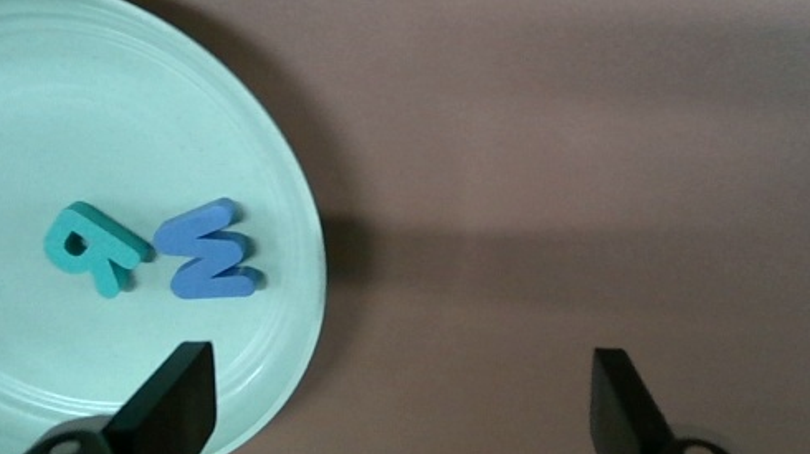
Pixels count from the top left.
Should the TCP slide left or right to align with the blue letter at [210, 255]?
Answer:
left
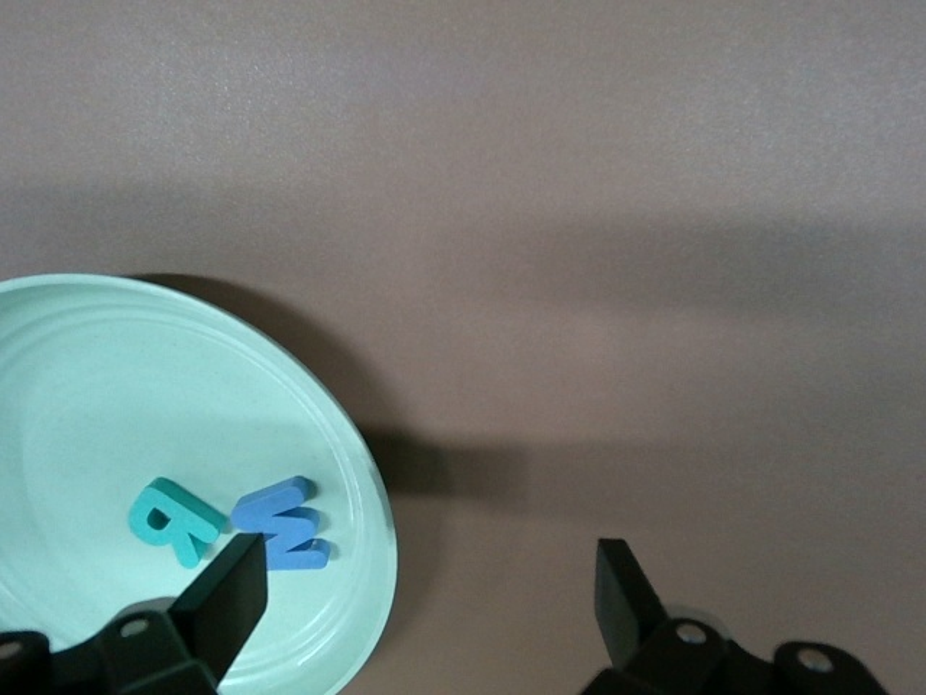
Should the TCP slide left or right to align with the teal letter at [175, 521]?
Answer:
left
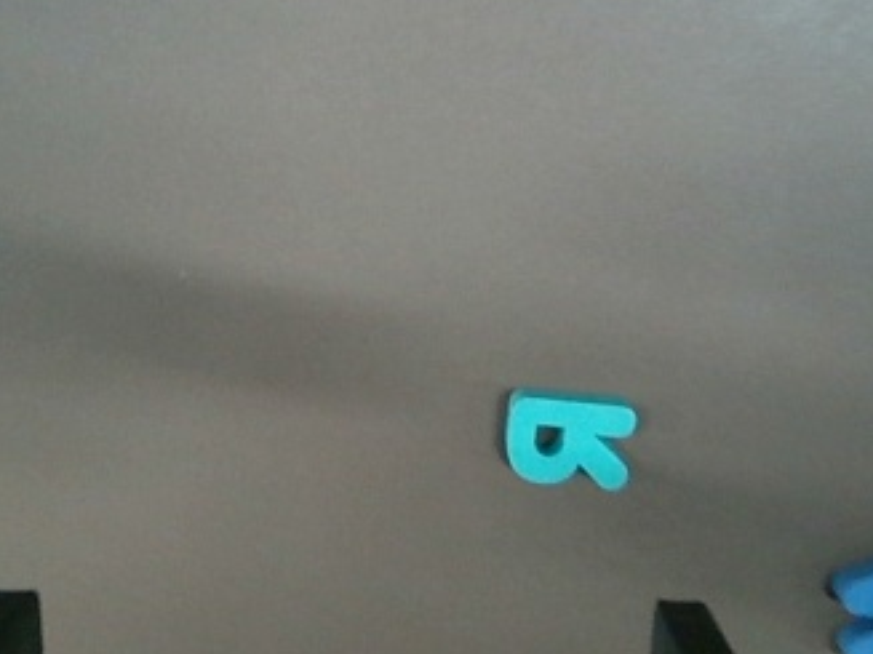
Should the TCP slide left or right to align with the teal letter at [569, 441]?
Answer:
right
